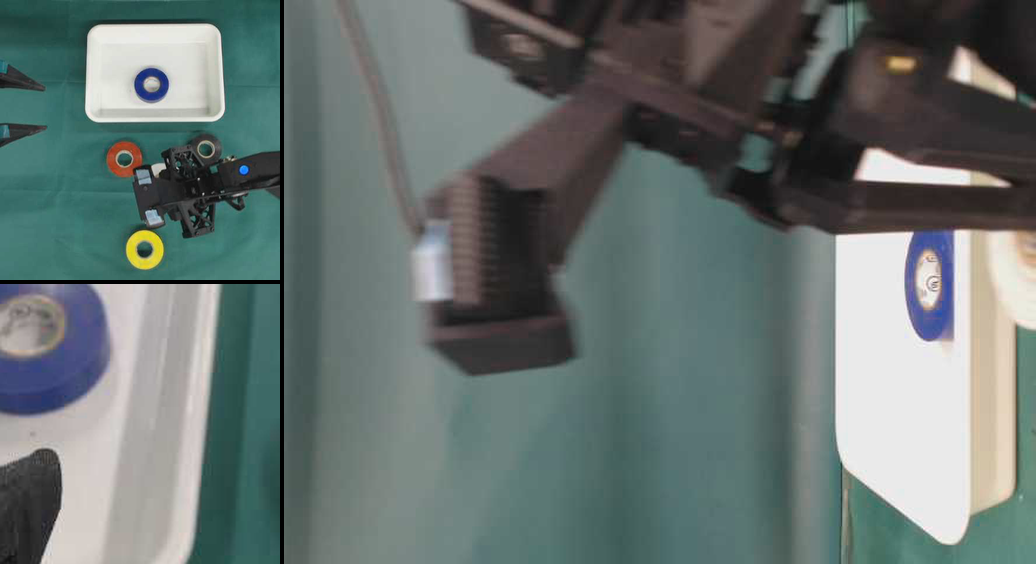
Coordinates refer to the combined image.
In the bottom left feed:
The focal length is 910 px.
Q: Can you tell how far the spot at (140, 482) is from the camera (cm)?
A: 40.0
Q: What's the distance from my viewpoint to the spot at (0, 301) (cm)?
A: 43.6
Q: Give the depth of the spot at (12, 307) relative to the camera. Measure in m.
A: 0.437
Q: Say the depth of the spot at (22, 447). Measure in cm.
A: 41.5
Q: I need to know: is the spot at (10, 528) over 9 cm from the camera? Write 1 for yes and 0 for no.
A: 1
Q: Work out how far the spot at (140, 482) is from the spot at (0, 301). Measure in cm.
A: 11.2
